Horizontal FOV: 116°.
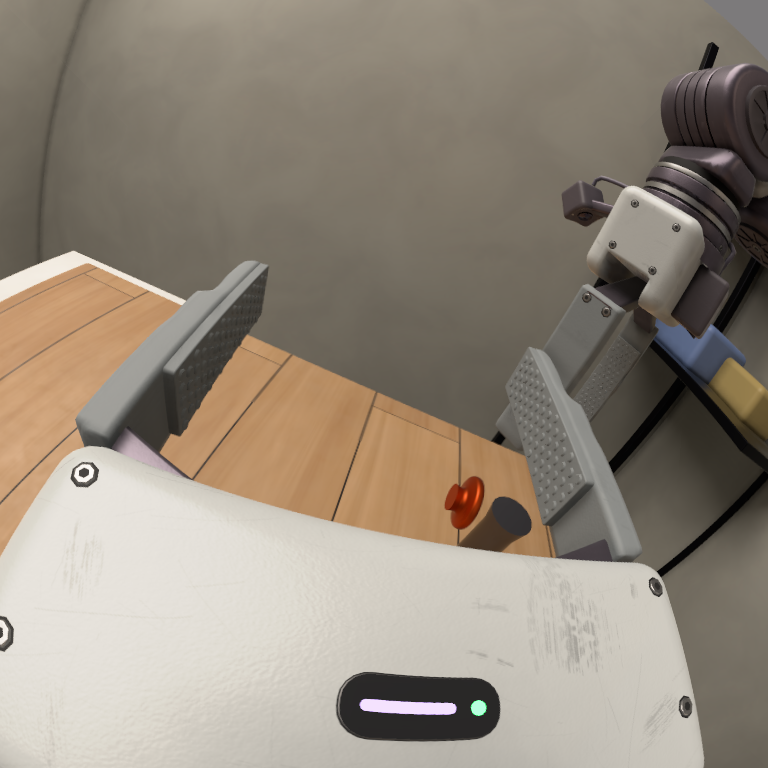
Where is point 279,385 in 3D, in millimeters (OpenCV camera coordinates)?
(-158, 2, 562)

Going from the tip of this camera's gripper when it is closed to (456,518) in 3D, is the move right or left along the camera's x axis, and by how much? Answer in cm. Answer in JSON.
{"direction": "right", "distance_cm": 5.6}

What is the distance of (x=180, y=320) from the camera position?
0.294ft

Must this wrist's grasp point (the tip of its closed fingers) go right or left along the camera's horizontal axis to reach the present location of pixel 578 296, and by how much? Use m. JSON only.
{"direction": "right", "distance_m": 0.087}

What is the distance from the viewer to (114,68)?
0.95 metres

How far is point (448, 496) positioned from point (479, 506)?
3.5cm

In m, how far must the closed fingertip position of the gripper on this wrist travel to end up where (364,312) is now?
1.27

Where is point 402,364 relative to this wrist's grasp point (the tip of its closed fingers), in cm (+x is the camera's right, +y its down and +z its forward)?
(6.7, -5.4, 132.4)

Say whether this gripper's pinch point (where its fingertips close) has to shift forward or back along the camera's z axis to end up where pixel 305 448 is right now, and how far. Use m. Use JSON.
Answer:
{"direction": "forward", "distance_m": 0.336}

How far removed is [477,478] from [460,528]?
44 millimetres

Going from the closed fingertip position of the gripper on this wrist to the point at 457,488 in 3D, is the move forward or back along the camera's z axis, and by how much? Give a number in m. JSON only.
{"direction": "forward", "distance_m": 0.157}

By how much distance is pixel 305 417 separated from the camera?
0.53 m

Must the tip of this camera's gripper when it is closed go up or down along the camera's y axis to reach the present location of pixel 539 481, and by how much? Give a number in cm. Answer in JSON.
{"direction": "down", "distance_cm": 5.2}

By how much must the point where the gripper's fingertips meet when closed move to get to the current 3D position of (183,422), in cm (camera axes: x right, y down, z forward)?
(-5.6, 3.1, -5.6)

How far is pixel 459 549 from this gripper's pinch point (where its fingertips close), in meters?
0.10

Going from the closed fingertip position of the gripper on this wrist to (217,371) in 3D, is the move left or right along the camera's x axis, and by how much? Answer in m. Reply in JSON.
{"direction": "left", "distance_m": 0.054}

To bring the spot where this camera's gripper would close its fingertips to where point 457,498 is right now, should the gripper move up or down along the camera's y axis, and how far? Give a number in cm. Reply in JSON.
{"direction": "down", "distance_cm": 11.4}

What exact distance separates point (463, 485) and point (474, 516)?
1.57 inches

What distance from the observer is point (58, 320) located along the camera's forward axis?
0.45 meters

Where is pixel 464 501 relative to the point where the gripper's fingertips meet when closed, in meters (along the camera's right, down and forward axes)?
(0.061, 0.117, 0.151)
